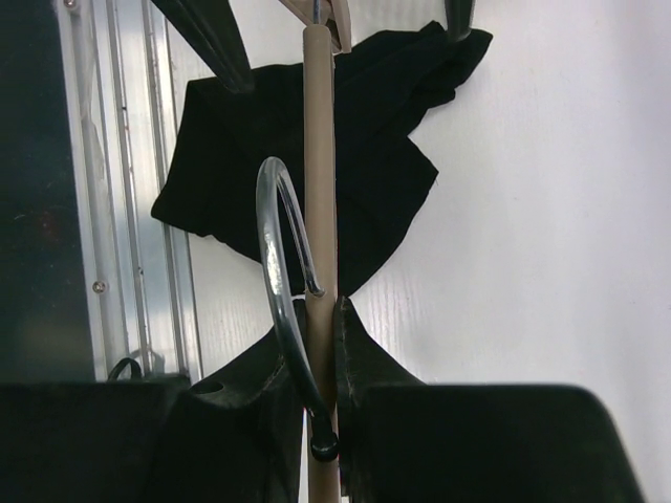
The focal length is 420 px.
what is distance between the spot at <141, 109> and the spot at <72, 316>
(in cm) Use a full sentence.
The vector from the spot at <141, 109> to the spot at <72, 316> has a length of 18.5 cm.
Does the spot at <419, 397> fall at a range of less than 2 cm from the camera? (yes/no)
No
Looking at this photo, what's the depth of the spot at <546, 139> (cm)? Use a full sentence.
Looking through the camera, the spot at <546, 139> is about 36.5 cm away.
